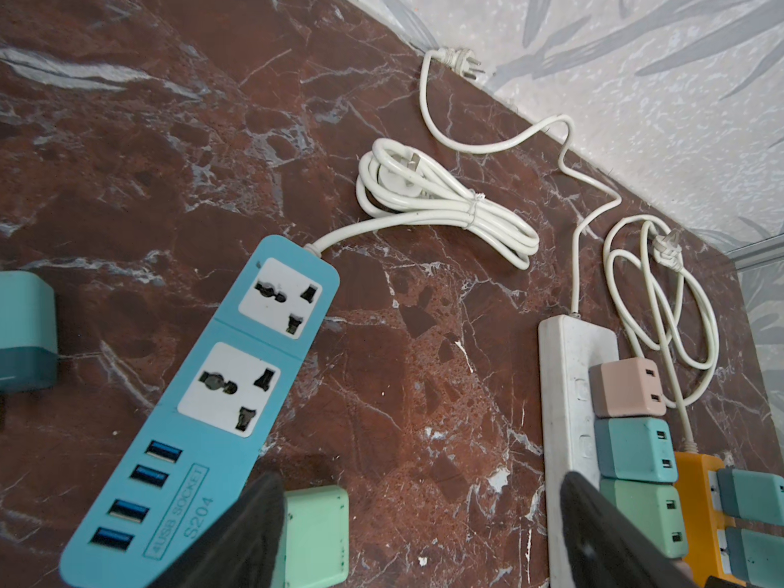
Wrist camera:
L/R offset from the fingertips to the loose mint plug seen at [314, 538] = 5.2 cm to the left.
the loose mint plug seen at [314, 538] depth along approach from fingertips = 4.1 cm.
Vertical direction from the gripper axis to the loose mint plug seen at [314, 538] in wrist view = Down.
